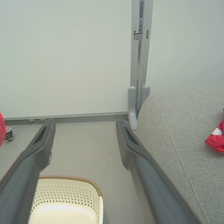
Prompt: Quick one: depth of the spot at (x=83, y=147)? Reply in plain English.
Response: Maybe 80.1 cm.

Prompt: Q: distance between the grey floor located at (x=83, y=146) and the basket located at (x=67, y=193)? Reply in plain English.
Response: Close to 30.4 cm.

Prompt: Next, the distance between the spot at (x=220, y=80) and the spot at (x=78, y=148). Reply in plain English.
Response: Around 78.0 cm, point to point.

